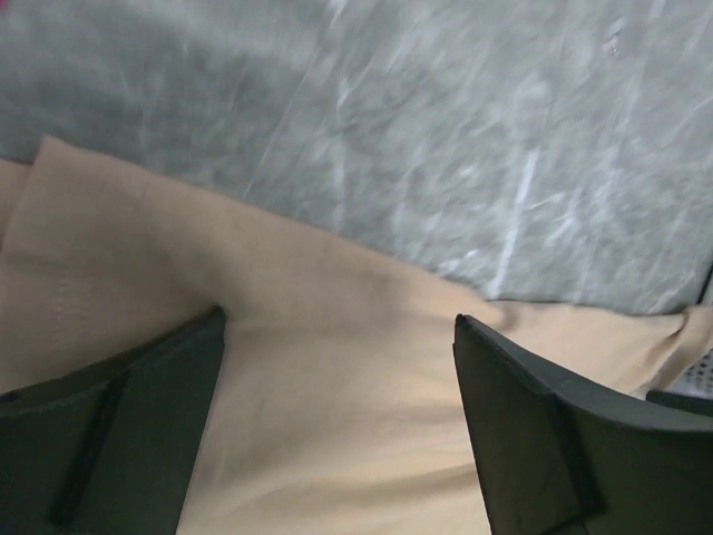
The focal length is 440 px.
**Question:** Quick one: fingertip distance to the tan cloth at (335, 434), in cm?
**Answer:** Close to 7.0 cm.

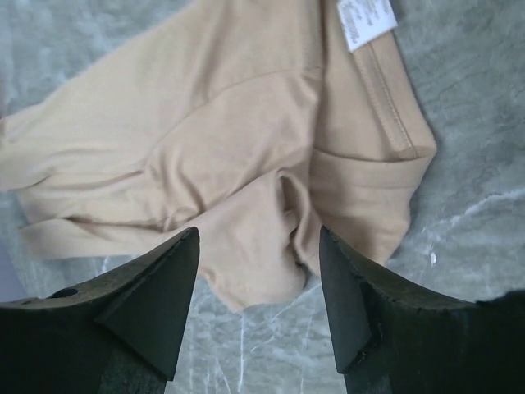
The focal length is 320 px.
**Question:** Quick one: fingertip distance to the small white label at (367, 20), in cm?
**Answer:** Close to 14.9 cm.

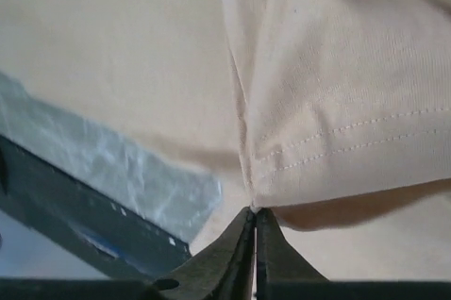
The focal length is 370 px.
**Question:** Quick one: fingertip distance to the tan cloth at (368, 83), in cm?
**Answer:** Close to 6.7 cm.

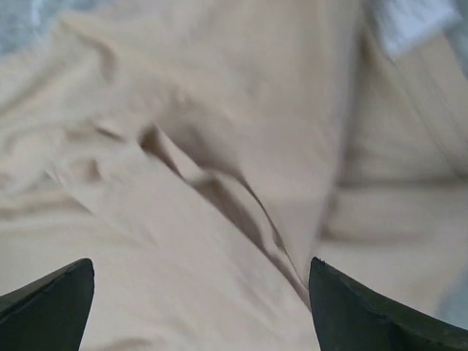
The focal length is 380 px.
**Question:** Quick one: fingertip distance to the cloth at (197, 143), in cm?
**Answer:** Close to 11.3 cm.

